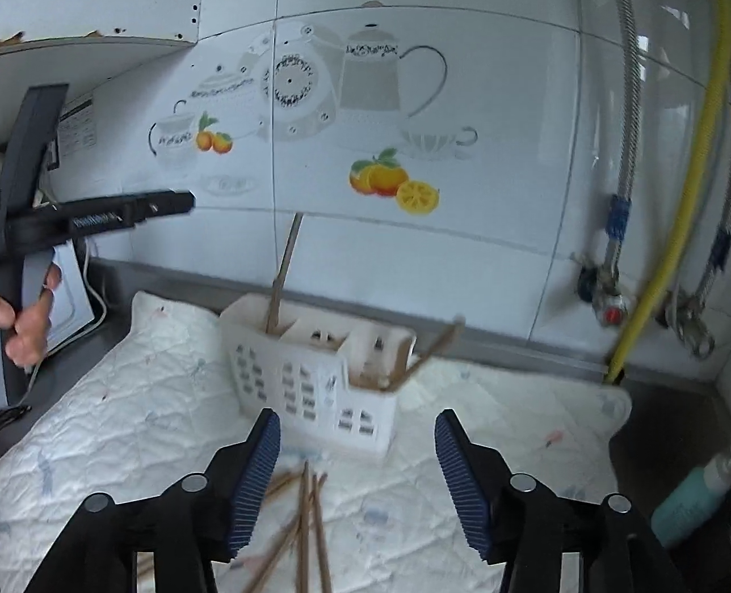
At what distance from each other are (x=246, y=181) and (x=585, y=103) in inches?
15.75

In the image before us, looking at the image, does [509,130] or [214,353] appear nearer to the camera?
[509,130]

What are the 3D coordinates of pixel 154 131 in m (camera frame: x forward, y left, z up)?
(0.416, 0.313, 0.258)

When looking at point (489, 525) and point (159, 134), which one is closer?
point (489, 525)

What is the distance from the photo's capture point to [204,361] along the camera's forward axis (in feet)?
1.592

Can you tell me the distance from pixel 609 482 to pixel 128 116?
2.842 ft

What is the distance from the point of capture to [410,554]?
0.834 ft

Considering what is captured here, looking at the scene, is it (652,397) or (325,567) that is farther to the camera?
(652,397)

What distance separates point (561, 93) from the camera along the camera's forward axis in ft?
0.857

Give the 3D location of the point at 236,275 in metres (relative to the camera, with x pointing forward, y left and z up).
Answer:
(0.484, 0.187, 0.032)

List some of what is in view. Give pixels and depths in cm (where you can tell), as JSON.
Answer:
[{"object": "teal pump bottle", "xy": [697, 499]}, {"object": "grey metal table", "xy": [572, 363], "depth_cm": 35.3}, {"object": "white quilted cloth", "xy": [141, 426], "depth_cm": 35.8}, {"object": "white slotted utensil basket", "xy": [311, 392], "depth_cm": 32.6}]

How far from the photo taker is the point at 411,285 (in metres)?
0.407

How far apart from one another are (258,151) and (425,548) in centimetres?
47.1

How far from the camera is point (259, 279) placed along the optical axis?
0.473 metres

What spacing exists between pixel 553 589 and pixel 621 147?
0.377 m

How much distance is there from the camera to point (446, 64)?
0.287m

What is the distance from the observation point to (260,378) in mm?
348

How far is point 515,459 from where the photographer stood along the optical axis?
35.4cm
